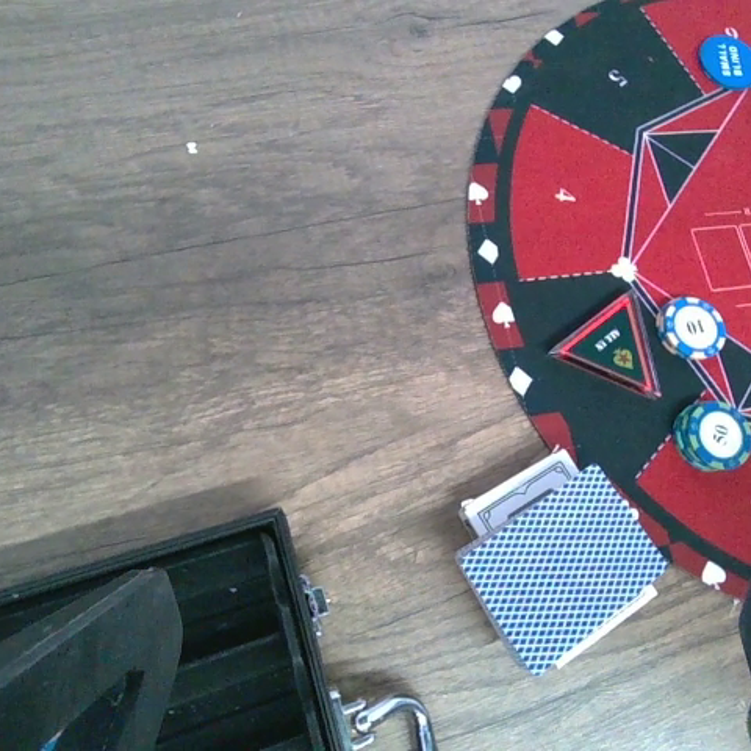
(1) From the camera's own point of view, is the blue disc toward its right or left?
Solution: right
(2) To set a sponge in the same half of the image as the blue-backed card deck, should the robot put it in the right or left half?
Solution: right
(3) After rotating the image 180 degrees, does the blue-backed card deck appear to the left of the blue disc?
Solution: no
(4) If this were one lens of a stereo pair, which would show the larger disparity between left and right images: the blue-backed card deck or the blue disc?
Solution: the blue-backed card deck
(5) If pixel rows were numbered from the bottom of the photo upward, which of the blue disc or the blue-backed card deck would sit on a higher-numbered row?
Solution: the blue disc
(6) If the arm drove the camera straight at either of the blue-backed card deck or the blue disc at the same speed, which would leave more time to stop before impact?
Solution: the blue disc
